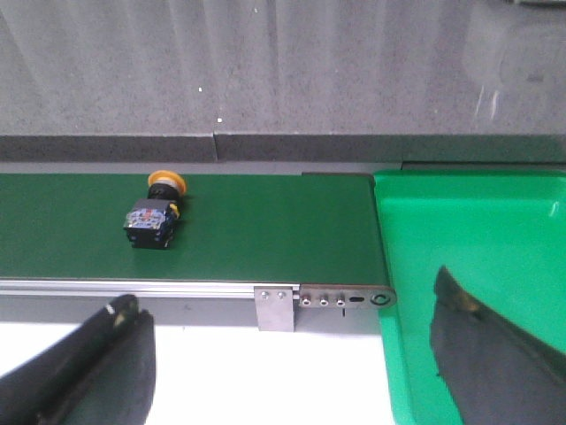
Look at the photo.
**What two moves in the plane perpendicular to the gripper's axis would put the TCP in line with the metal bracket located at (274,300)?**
0.4in left and 5.6in down

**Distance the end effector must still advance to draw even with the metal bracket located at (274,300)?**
9.0in

